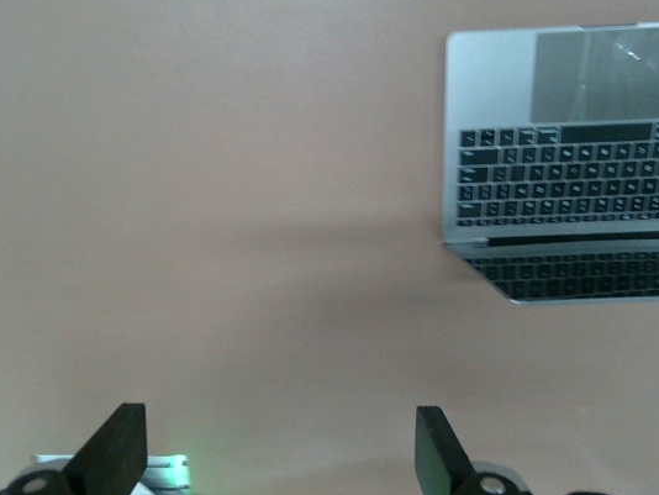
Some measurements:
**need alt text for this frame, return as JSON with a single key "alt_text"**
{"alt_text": "Silver laptop with black keys at the right edge of a beige surface, with two dark gripper fingers at the bottom of the frame"}

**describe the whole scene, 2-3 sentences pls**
An open silver laptop with black keys sits at the right edge of a plain beige surface, partly cut off by the frame. Two dark gripper fingers poke in from the bottom edge, and a pale object with a greenish glow is partly visible by the left one. The rest of the surface is empty apart from some soft shadows.

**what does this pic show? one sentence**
A wrist-camera view of a mostly bare beige surface with a partly visible silver laptop on the right and two black gripper fingers at the bottom.

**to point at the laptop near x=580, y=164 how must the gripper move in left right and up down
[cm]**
28.3 to the right; 10.7 up

